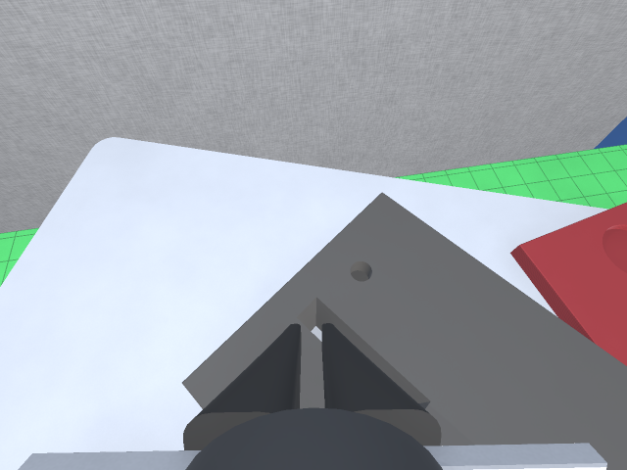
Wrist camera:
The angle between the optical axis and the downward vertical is 29°.
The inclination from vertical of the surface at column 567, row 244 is 90°.
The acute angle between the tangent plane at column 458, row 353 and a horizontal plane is 0°.
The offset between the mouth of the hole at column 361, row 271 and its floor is 13mm.
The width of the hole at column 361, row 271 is 12mm.
